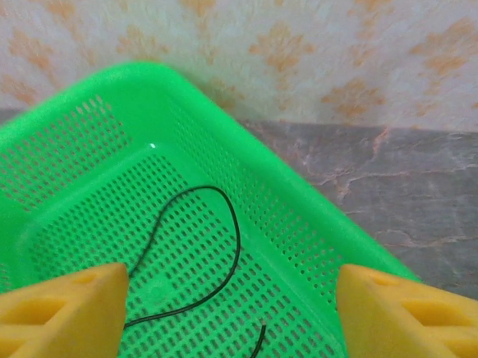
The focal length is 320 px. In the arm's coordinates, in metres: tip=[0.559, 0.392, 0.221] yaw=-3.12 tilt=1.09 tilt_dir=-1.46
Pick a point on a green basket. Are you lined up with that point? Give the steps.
Green basket: pixel (71, 182)
Going straight down, the gripper lands at: (276, 349)
Error right in the image: about -0.208 m
Error up in the image: about 0.160 m
Image right, in the arm's axes = (cos(yaw), sin(yaw)) = (cos(-3.12), sin(-3.12)) = (-1.000, -0.022)
Image up, in the arm's axes = (-sin(yaw), cos(yaw)) = (0.022, -1.000)
Move = error right * image right + error up * image up = -0.208 * (-1.000, -0.022) + 0.160 * (0.022, -1.000) = (0.212, -0.155) m
Goal = tip + move = (0.559, 0.392) + (0.212, -0.155) = (0.771, 0.237) m
Length of the move = sqrt(0.212^2 + (-0.155)^2) = 0.263 m
Lined up (within 0.02 m)? 0.263 >= 0.02, so no
